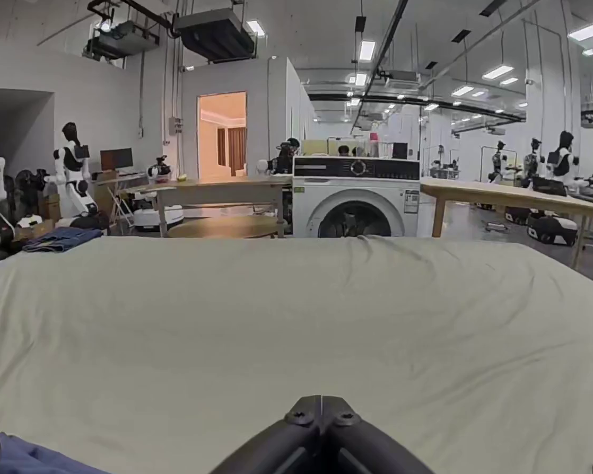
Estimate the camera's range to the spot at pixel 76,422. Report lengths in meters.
0.231 meters
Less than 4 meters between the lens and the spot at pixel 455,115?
nope
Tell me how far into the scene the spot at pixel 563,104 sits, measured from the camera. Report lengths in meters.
4.199 meters
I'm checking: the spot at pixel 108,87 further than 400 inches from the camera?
nope
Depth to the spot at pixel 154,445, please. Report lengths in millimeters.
222 millimeters
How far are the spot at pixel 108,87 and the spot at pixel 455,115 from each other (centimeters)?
791.8 centimeters
